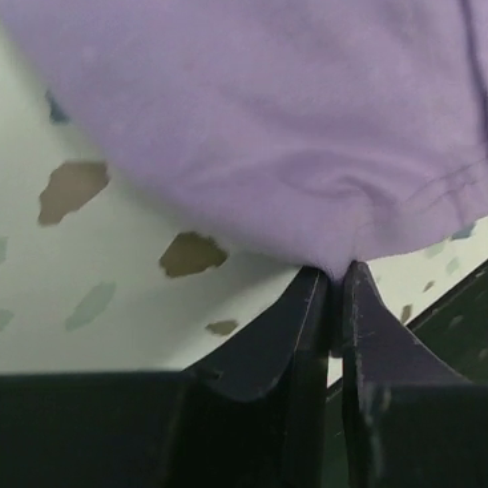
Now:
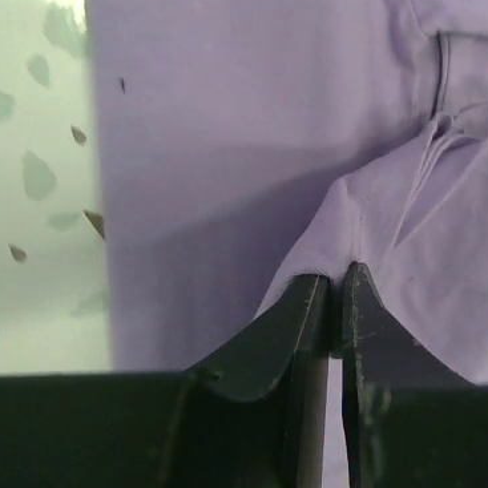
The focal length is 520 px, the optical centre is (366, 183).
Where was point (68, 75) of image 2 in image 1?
out of view
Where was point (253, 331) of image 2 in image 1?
on the gripper
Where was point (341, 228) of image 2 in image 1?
moved
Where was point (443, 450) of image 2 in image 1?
on the gripper
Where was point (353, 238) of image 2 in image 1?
moved
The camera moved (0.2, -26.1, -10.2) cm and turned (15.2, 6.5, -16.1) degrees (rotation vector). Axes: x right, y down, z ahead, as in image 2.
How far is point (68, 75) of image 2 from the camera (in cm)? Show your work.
In image 1: out of view, so can't triangulate
Depth by eye: about 14.6 cm
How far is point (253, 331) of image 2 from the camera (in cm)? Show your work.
In image 1: it moves with the camera, so can't triangulate
Depth by eye: about 9.1 cm
